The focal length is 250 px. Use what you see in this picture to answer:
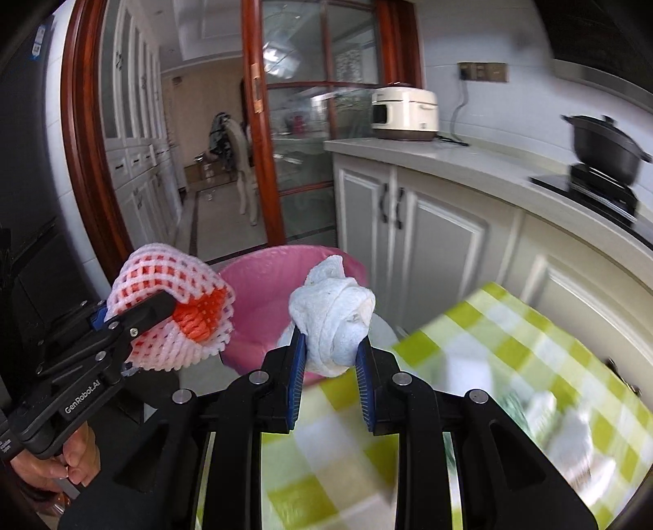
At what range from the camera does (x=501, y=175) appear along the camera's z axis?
36.8 cm

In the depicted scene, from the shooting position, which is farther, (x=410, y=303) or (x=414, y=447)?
(x=410, y=303)

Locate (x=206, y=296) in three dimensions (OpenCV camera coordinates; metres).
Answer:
(-0.084, 0.018, 0.158)

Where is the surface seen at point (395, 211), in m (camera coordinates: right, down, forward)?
(0.198, -0.172, 0.714)

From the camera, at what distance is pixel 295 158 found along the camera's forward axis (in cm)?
105.2

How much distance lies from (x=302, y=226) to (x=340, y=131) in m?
0.52

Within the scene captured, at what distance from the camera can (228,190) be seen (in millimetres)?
3687

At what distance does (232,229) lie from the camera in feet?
7.51

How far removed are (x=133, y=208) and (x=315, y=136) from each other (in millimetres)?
1102

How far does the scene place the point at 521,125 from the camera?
0.64 meters

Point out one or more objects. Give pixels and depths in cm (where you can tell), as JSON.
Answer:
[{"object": "crumpled white tissue wad", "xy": [335, 322], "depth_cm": 11.3}, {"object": "net", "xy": [201, 316]}, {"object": "bin", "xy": [278, 277], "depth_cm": 47.4}]

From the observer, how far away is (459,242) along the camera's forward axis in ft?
1.75

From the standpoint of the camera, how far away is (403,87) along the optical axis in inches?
28.92

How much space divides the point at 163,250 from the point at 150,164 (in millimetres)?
2160

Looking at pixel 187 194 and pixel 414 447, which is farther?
pixel 187 194

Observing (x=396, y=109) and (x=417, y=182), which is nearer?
(x=417, y=182)

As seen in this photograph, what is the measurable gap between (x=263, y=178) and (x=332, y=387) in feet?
3.02

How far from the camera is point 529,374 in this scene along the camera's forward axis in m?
0.25
